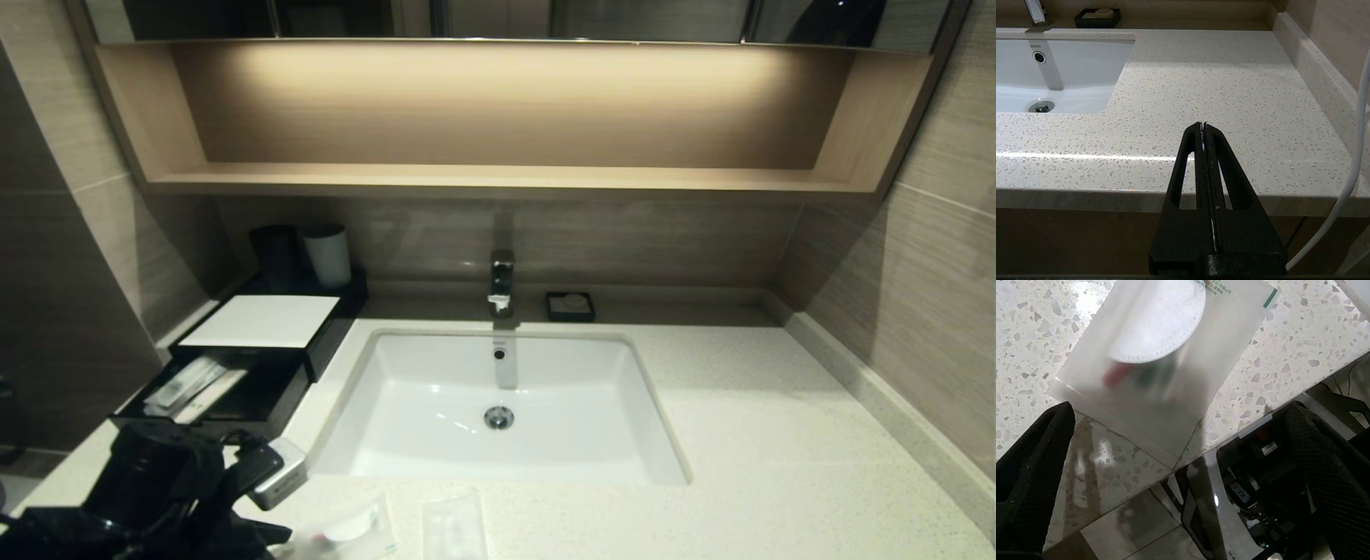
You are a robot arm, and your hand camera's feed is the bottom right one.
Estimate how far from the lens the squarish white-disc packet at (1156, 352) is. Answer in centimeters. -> ~14.2 centimeters
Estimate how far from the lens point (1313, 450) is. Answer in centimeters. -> ~11.5 centimeters
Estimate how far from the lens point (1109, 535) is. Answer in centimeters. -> ~99.9 centimeters
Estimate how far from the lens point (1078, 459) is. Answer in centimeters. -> ~14.3 centimeters
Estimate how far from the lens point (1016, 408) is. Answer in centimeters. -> ~13.8 centimeters
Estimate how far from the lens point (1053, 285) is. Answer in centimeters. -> ~13.8 centimeters
